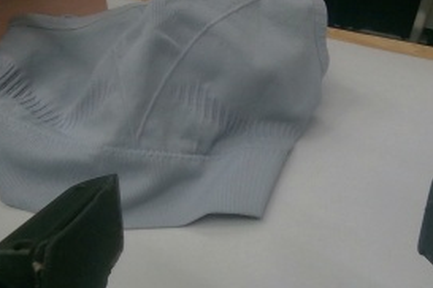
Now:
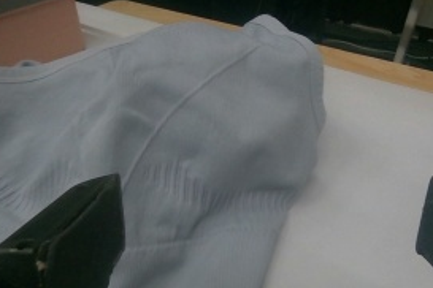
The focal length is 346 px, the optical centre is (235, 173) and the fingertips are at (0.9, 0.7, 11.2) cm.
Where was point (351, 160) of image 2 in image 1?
[353, 108]
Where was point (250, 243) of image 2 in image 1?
[261, 163]
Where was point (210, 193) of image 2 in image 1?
[227, 113]
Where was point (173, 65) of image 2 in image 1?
[198, 0]
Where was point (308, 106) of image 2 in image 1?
[313, 47]
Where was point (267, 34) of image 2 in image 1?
out of view
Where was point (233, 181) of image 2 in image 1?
[247, 105]
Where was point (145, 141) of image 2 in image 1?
[173, 63]
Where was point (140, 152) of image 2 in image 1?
[168, 73]
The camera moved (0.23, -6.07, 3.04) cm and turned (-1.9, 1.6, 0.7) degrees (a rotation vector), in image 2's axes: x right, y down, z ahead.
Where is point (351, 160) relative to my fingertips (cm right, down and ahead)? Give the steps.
Same point in image 1: (353, 108)
Lens distortion: small
Without the rotation = (353, 108) rotated by (1.9, -1.6, -0.7) degrees = (342, 95)
Shift in y = 95 - 160 = -65 px
Pixels from centre = 95 - 173 = -78 px
Depth = (focal length * move down - pixels from centre * move ahead) / shift = (346 * (-6.07) - (-78) * 3.04) / (-65) = (-2100.22 - (-237.12)) / (-65) = -1863.1 / (-65) = 28.7 cm
Right of the camera = (x - centre x) * depth / focal length = (351 - 235) * 28.7 / 346 = 9.6 cm
Down from the camera = (y - centre y) * depth / focal length = (160 - 173) * 28.7 / 346 = -1.1 cm
Offset = (right, down, depth) - fingertips = (9.6, -1.1, 28.7) - (0.9, 0.7, 11.2) = (8.7, -1.8, 17.5) cm
Would closing now pinch that exact spot? no
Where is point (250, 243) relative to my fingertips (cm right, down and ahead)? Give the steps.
Same point in image 1: (261, 163)
Lens distortion: small
Without the rotation = (261, 163) rotated by (1.9, -1.6, -0.7) degrees = (251, 151)
Shift in y = 151 - 243 = -92 px
Pixels from centre = 151 - 173 = -22 px
Depth = (focal length * move down - pixels from centre * move ahead) / shift = (346 * (-6.07) - (-22) * 3.04) / (-92) = (-2100.22 - (-66.88)) / (-92) = -2033.34 / (-92) = 22.1 cm
Right of the camera = (x - centre x) * depth / focal length = (250 - 235) * 22.1 / 346 = 1.0 cm
Down from the camera = (y - centre y) * depth / focal length = (243 - 173) * 22.1 / 346 = 4.5 cm
Offset = (right, down, depth) - fingertips = (1.0, 4.5, 22.1) - (0.9, 0.7, 11.2) = (0.1, 3.8, 10.9) cm
Would closing now pinch that exact spot? no
